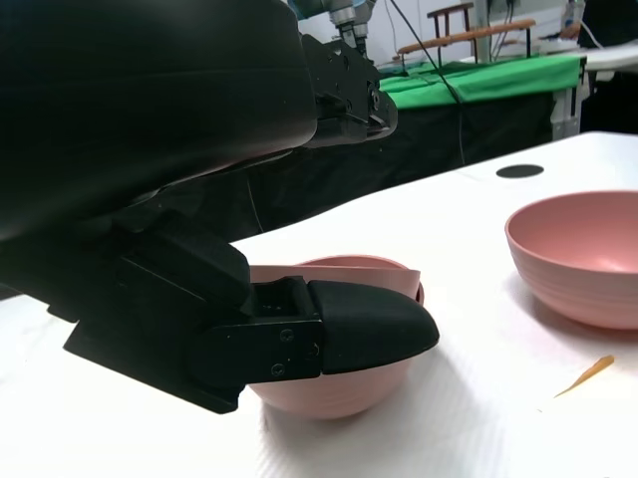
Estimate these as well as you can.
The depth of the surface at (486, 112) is 89.0 cm.
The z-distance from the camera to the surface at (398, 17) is 189.4 cm.
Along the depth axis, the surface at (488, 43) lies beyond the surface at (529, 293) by 97.8 cm.
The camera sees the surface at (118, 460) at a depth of 21.9 cm.
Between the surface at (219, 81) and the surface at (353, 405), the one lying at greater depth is the surface at (353, 405).
